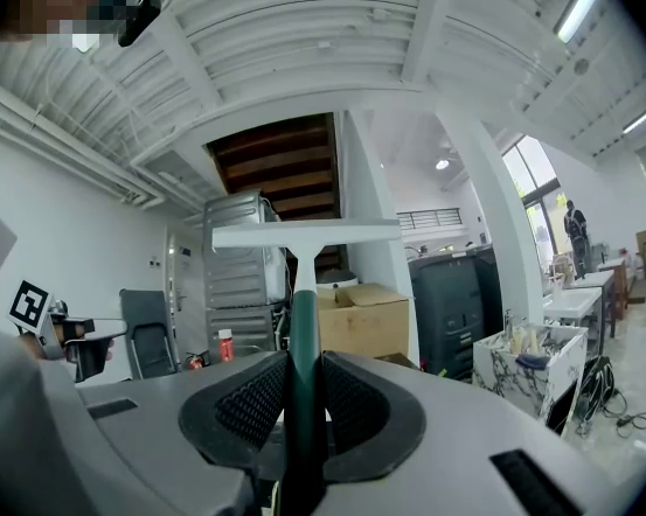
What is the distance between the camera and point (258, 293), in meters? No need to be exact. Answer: Around 1.06 meters.
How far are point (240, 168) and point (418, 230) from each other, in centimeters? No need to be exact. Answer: That's roughly 607 centimeters.
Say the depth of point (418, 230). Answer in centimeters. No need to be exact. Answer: Looks like 593 centimeters.
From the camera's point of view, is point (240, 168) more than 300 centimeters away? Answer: No
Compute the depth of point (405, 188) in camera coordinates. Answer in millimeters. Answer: About 6011 millimeters from the camera.
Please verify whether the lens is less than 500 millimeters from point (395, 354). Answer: No
